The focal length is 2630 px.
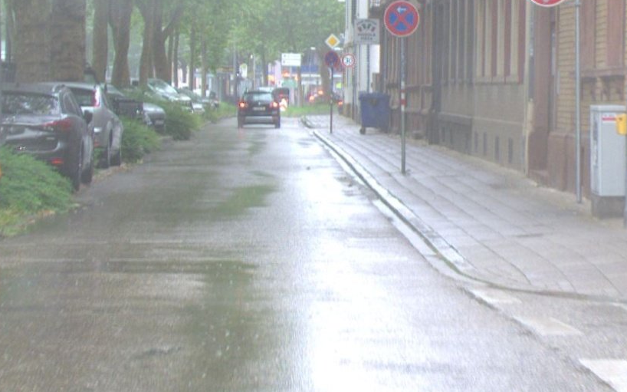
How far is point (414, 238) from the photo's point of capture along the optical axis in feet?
88.4

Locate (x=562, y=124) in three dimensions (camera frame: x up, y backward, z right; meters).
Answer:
(1.06, -39.16, 3.71)

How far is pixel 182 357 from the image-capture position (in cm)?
1386

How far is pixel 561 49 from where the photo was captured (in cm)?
3912

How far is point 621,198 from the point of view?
2848 centimetres

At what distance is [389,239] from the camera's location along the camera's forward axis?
2604 cm

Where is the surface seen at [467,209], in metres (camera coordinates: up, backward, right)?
(-0.16, -32.06, 1.89)

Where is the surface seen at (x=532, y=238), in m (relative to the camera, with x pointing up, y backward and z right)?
(-0.43, -26.28, 2.19)

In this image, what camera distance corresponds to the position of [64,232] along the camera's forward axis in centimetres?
2787

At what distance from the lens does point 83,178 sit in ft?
109

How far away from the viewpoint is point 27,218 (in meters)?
29.2

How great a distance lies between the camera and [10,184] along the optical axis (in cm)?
2929

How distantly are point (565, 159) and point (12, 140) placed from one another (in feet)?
39.7
